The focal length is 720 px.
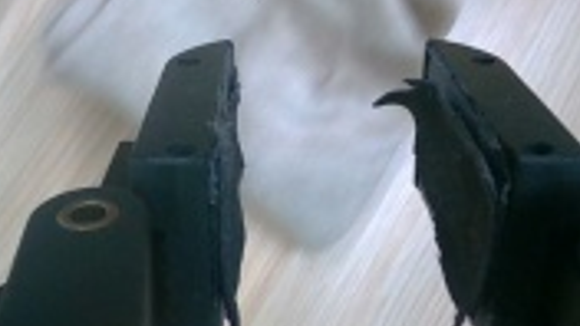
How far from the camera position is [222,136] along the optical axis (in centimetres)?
9.0

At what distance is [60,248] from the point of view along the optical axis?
72mm

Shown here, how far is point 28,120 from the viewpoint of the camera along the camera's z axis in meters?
0.181

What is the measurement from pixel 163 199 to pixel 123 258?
1.3 cm

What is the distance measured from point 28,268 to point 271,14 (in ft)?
0.389

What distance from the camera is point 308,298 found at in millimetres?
198

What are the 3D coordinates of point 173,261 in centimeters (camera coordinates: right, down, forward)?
(-1.4, 1.1, 8.4)

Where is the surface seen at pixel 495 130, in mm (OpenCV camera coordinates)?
(25, -4, 86)

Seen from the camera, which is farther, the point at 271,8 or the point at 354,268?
the point at 354,268

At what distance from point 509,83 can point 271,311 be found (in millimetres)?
117

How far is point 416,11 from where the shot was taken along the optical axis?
7.64 inches

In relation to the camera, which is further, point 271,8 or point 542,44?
point 542,44

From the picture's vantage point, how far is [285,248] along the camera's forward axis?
0.644 feet

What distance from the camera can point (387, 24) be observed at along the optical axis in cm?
17.8

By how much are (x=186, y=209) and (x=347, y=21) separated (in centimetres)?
10.6

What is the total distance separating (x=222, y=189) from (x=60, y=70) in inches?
4.38

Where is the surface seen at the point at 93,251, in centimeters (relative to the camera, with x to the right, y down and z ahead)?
(-1.9, 0.9, 7.1)

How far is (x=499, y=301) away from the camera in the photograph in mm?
86

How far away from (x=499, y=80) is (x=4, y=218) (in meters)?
0.134

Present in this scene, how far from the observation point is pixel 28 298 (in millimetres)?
65
